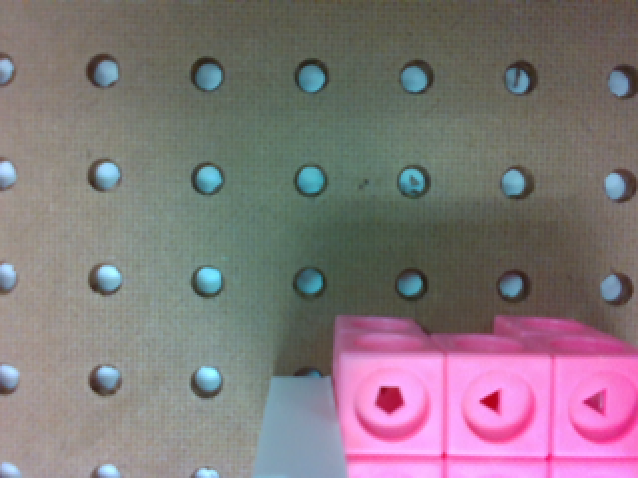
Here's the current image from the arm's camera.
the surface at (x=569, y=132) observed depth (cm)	14.3
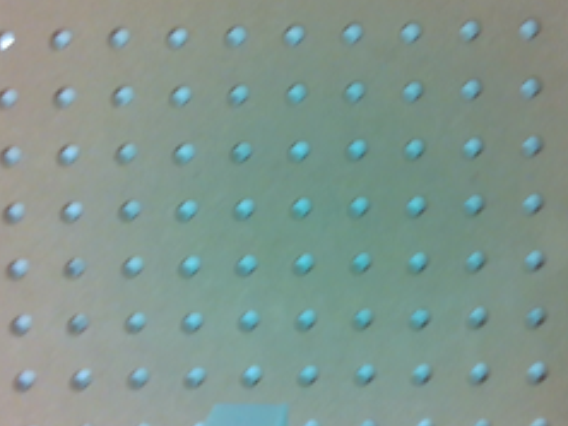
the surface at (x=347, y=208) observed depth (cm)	31.2
